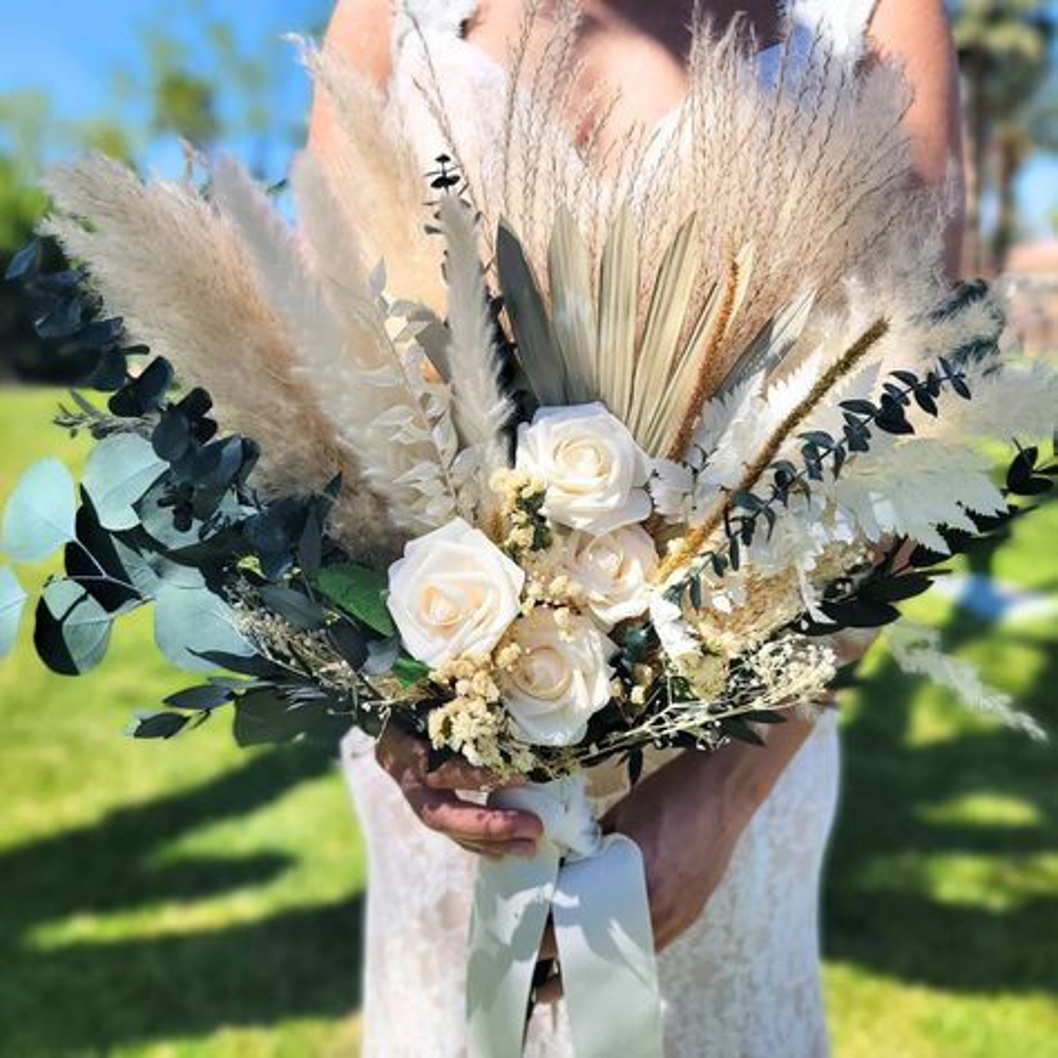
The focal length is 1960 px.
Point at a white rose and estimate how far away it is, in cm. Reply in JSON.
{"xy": [454, 594], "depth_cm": 104.5}
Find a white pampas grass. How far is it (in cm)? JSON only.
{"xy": [204, 322], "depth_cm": 105.3}
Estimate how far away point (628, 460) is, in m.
1.06
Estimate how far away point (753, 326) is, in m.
1.11
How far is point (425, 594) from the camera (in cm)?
105.4
